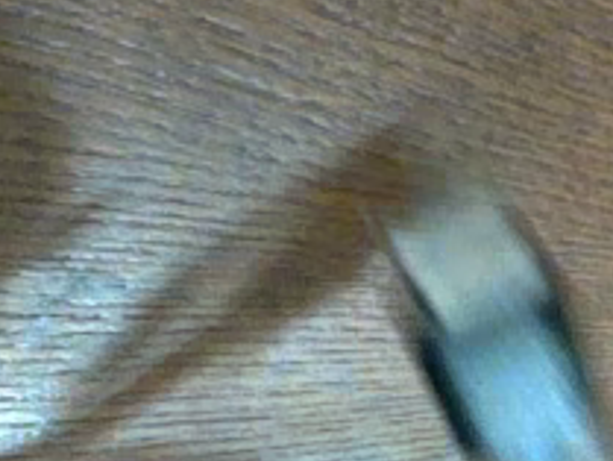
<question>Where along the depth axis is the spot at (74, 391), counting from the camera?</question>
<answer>10.9 cm.</answer>
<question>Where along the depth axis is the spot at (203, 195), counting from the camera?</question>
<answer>10.6 cm.</answer>
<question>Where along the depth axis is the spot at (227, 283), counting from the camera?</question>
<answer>11.5 cm.</answer>
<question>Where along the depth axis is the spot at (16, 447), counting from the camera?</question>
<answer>10.9 cm.</answer>
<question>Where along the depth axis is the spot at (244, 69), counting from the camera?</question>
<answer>10.0 cm.</answer>
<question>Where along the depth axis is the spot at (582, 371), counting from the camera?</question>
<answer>18.1 cm.</answer>
